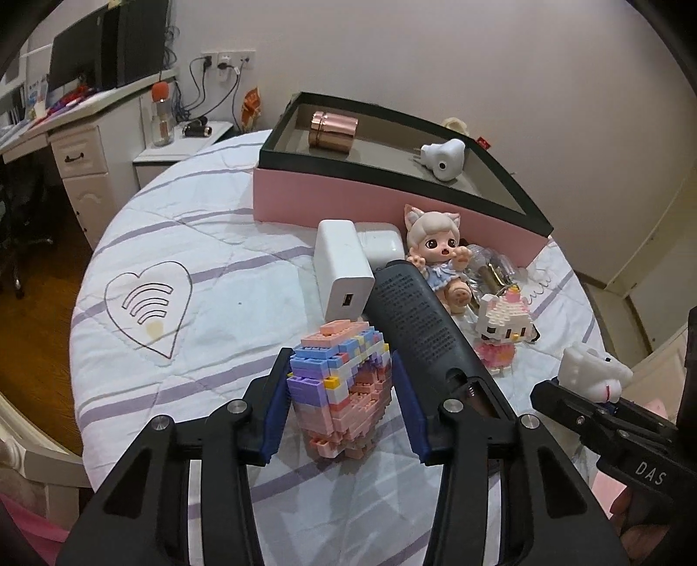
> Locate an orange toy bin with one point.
I can't answer that: there isn't an orange toy bin in the photo.
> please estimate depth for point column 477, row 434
Somewhere near 6.1 cm.
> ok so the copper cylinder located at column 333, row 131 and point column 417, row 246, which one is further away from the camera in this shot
Looks like the copper cylinder located at column 333, row 131.
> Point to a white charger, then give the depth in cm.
column 344, row 270, 14.0 cm
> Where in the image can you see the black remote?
column 418, row 314
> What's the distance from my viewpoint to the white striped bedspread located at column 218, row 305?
Depth: 14.5 cm.
